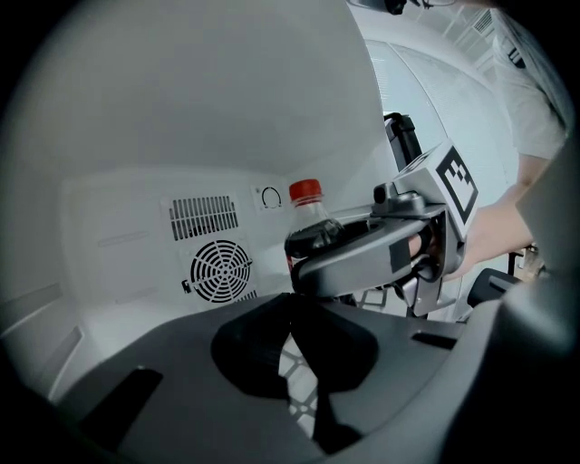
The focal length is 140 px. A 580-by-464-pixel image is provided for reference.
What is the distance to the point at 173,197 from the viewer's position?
0.413 feet

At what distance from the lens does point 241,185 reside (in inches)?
7.86

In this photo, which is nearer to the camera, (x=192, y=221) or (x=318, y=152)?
(x=192, y=221)

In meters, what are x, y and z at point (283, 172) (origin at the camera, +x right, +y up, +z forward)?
(-0.014, 0.110, 0.248)

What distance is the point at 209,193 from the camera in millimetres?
161

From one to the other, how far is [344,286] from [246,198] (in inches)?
7.26

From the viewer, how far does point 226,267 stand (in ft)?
0.53

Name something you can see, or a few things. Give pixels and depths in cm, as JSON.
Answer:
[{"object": "round fan grille", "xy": [220, 270], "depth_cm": 15.5}, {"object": "bottle", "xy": [306, 212], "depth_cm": 11.2}]

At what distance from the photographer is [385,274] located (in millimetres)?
76

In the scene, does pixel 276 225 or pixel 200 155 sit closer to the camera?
pixel 200 155

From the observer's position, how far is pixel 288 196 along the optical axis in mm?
278

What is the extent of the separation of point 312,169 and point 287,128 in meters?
0.11

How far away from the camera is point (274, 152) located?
176 mm

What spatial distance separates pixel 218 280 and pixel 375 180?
0.26 m

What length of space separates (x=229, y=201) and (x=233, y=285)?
0.12m

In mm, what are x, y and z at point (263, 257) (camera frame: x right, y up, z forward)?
(-44, -44, 214)

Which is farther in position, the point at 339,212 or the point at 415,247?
the point at 339,212

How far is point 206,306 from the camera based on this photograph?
13.5cm
